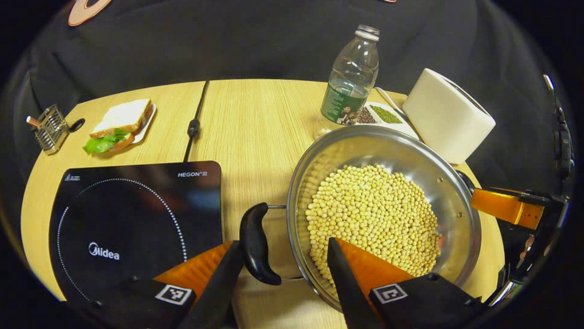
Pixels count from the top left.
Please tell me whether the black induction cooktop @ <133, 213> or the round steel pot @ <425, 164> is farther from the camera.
The round steel pot.

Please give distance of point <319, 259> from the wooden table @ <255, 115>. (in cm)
~29.1 centimetres.

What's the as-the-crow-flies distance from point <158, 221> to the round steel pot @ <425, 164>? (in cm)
~35.6 centimetres.

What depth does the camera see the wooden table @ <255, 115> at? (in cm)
~34.9 centimetres.

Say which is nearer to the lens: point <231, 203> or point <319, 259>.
Point <319, 259>.

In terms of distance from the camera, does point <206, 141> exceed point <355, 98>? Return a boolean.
True

